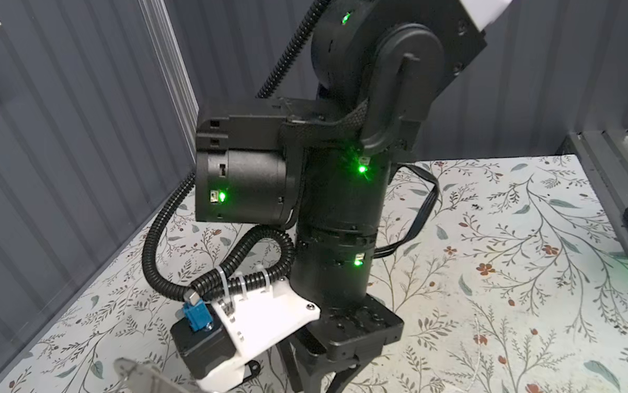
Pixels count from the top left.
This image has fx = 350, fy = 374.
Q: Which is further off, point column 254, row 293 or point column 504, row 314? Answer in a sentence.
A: Point column 504, row 314 lies farther out.
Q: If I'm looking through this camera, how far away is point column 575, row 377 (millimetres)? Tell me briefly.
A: 331 millimetres from the camera.
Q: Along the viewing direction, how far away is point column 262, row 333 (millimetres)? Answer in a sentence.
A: Its depth is about 218 millimetres.
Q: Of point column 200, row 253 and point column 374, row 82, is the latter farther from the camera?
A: no
